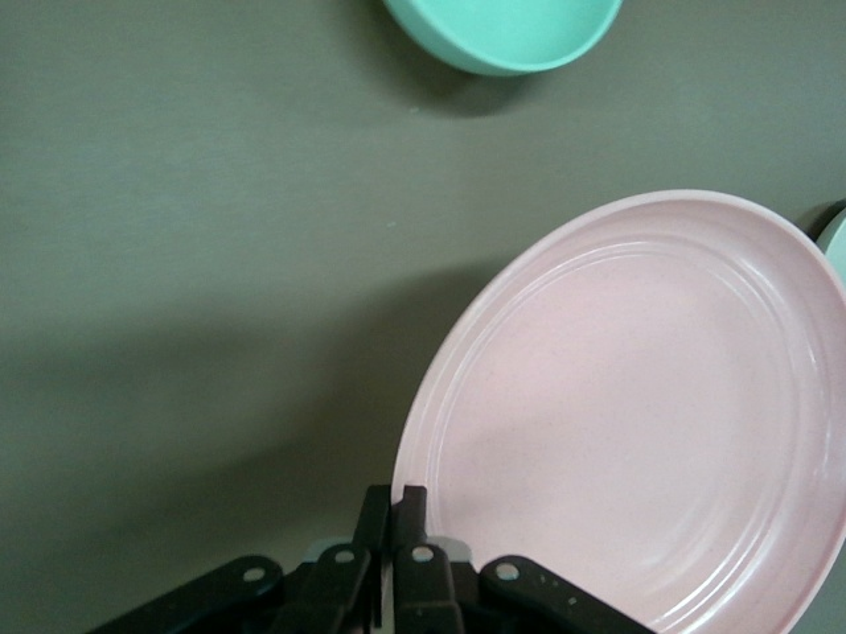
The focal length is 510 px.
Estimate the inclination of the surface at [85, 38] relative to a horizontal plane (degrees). 0
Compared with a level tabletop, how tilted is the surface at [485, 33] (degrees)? 28
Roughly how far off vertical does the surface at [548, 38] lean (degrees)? 36
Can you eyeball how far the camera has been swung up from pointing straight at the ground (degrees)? 23
